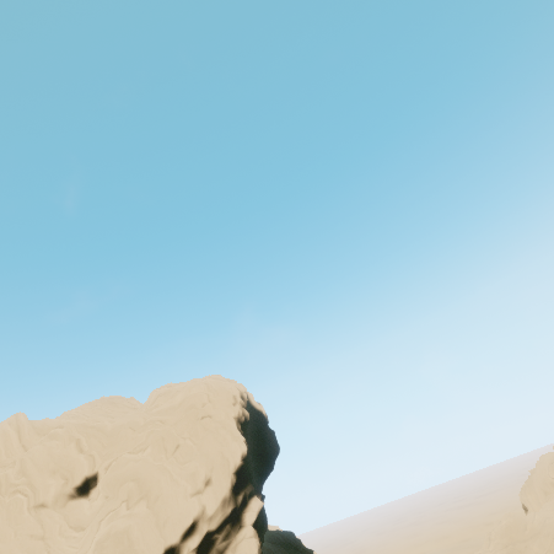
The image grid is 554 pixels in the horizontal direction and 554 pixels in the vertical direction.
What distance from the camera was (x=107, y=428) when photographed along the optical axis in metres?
34.0

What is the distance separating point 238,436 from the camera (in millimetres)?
30498

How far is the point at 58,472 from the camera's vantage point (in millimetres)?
29061

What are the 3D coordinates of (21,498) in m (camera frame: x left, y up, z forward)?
(19.65, -17.23, 27.25)

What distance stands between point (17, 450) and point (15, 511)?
7.63m

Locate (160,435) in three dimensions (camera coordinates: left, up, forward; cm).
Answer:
(951, -1311, 2985)

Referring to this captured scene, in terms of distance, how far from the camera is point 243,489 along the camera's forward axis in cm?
2863

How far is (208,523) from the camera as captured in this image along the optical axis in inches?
1013

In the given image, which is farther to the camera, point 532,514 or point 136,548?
point 532,514

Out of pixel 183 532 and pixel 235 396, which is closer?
pixel 183 532

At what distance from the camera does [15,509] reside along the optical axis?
26673 mm

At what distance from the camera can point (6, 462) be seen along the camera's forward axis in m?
31.3

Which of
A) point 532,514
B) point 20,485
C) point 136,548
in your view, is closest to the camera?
point 136,548

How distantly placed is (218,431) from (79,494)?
12.1 metres

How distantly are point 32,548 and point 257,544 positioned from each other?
16031 mm

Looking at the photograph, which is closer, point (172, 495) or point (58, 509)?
point (172, 495)

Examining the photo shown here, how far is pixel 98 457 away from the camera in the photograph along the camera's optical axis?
30341 mm

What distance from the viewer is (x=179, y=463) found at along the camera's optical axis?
28283 millimetres

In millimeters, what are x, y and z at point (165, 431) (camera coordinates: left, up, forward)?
(9253, -13011, 30361)

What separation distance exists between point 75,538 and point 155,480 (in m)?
7.31

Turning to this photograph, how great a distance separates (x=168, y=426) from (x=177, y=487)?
5779mm

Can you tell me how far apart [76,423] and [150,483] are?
13457 mm

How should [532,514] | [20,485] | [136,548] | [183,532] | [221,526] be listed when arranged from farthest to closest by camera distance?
[532,514], [20,485], [221,526], [183,532], [136,548]
